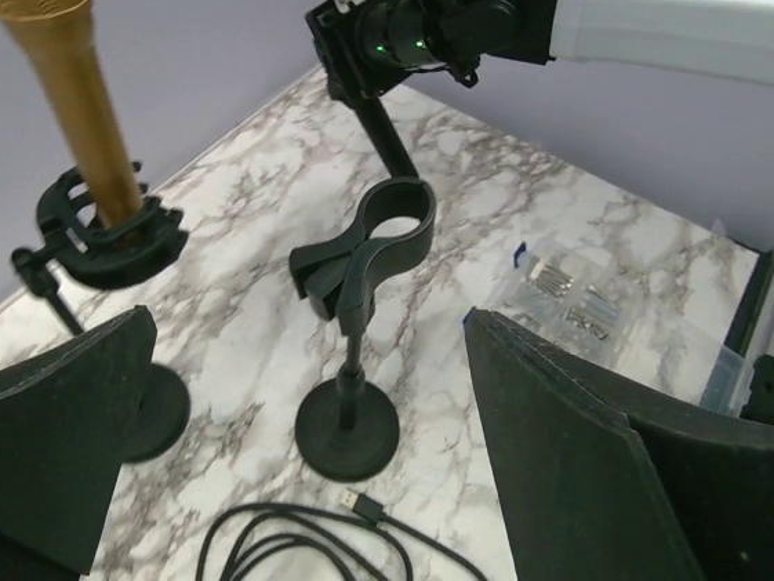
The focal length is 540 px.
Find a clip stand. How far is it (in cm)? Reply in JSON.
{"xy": [346, 421], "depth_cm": 53.4}
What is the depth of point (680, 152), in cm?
72.8
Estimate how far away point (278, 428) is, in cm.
57.0
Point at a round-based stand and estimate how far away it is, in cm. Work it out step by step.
Location: (164, 407)
Edges: (148, 460), (176, 373)
Size in pixels = √((176 - 148)² + (460 - 373)²) = 91 px
True size ≈ 9.2 cm
Distance from the camera = focal length × true size / size in pixels = 540 × 9.2 / 91 = 54.6 cm
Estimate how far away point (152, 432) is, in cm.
55.2
